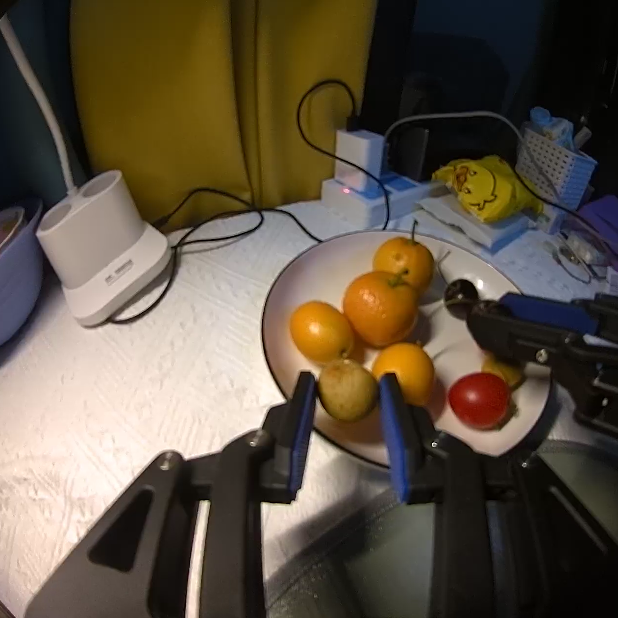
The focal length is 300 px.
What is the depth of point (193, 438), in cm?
13.2
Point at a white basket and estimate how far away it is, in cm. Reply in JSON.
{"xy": [554, 163], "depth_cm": 30.3}
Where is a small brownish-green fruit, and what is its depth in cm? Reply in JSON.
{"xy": [348, 397], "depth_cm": 11.1}
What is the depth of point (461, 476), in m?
0.063
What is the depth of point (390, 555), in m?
0.100
